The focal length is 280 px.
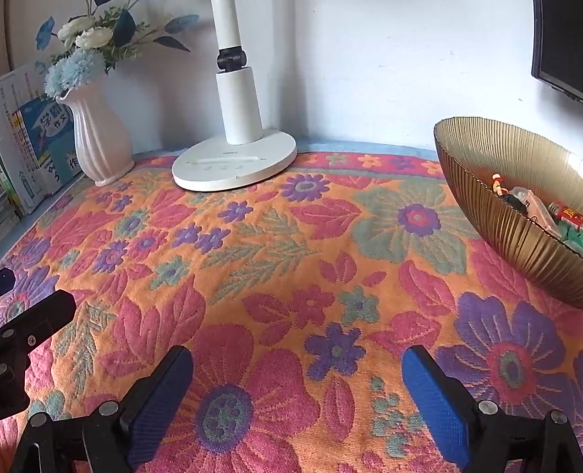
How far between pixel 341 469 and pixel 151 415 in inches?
3.39

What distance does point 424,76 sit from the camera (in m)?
0.312

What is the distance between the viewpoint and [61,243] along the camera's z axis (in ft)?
0.826

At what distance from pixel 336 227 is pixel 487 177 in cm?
20.4

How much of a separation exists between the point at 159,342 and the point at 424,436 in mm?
157

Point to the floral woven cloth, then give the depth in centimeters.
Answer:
[274, 267], 19.5 centimeters

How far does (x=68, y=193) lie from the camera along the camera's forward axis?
1.187 ft

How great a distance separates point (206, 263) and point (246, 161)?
14.8 cm

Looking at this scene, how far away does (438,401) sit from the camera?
0.213ft

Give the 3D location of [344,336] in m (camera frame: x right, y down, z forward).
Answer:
(0.029, 0.055, 0.147)

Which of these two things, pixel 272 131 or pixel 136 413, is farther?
pixel 272 131

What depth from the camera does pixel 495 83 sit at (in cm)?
27.8

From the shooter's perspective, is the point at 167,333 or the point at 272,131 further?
the point at 272,131

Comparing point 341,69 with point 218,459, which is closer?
point 218,459

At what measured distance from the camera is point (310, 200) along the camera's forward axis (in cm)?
25.8

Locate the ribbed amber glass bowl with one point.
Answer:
(535, 263)

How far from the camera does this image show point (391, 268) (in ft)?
0.607

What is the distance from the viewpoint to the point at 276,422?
0.112 meters

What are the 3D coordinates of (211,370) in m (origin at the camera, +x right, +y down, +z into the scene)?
(-0.044, 0.072, 0.137)
